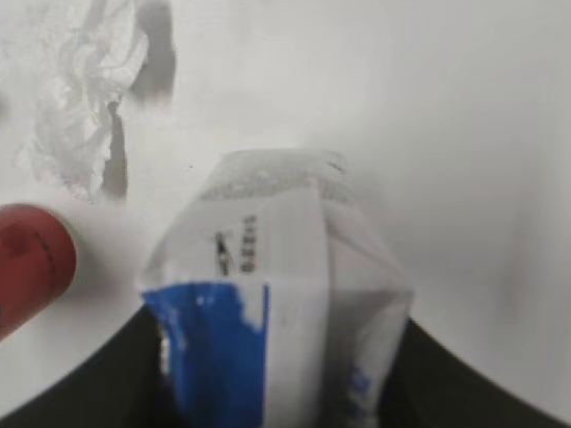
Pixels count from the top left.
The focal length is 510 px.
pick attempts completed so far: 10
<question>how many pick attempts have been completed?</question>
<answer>10 pick attempts have been completed so far.</answer>
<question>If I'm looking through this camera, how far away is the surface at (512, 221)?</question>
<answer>Its depth is about 251 millimetres.</answer>
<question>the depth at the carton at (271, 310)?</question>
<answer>It's about 72 millimetres away.</answer>
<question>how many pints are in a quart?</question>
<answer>there are 2 pints in a quart.</answer>
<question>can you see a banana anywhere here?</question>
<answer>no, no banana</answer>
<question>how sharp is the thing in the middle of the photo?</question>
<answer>pretty blurry</answer>
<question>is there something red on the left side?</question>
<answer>yes, there's a red rounded object at the left edge.</answer>
